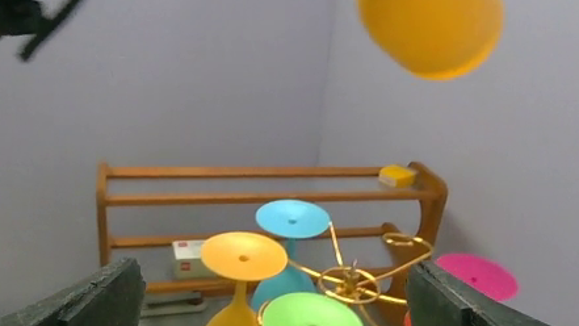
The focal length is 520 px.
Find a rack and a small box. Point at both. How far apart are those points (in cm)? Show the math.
Rack: at (429, 192), depth ≈ 76.3 cm
Small box: at (189, 267), depth ≈ 72.1 cm
Difference in the image plane ≈ 36.2 cm
Depth difference = 76.3 - 72.1 = 4.2 cm
Total distance = √(difference in the image plane² + depth difference²) = √(36.2² + 4.2²) = 36.4 cm
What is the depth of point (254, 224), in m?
1.11
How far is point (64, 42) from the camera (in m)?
0.76
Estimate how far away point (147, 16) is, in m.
0.81
